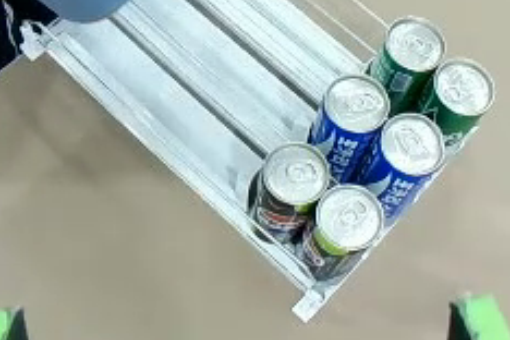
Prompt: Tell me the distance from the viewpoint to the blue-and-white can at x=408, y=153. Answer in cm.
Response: approximately 58.5 cm

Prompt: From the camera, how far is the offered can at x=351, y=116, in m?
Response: approximately 0.598 m

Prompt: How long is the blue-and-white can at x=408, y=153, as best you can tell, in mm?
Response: approximately 71 mm

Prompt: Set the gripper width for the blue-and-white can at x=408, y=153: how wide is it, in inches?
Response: approximately 1.9 in

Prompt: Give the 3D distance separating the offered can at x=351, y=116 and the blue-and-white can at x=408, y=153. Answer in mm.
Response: approximately 52 mm

